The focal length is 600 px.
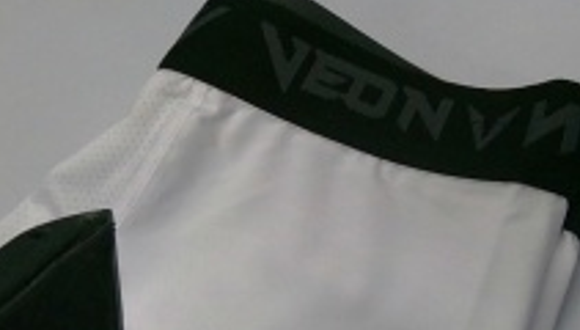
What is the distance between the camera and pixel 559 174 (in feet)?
0.530

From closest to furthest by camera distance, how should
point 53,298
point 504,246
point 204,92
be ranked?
point 53,298
point 504,246
point 204,92

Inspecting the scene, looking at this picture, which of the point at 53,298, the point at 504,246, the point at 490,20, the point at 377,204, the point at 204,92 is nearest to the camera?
the point at 53,298

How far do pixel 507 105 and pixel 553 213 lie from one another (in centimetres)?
3.8

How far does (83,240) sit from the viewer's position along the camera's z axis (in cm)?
8.1

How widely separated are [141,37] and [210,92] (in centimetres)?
13.0

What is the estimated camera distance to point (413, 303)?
0.173 m

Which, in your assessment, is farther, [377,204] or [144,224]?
[144,224]

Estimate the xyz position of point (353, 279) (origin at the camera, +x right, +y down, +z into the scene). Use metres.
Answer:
(0.020, 0.036, 0.185)

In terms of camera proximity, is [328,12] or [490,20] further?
[490,20]

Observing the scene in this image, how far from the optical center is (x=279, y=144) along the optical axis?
196 mm

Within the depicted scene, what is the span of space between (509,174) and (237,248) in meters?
0.092

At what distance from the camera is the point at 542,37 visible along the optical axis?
8.91 inches

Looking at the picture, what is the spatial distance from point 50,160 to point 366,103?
0.508 ft

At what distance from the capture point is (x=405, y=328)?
170 mm

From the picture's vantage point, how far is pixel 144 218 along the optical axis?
0.207m

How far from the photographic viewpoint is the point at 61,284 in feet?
0.245

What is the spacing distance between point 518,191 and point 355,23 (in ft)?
0.430

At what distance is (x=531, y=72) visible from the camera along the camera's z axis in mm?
216

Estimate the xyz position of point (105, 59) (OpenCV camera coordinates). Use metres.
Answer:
(-0.091, -0.053, 0.312)

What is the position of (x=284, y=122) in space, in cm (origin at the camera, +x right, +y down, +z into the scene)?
(-0.1, -1.4, 19.6)

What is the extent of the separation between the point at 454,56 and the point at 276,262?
0.110 metres

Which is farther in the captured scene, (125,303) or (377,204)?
(125,303)
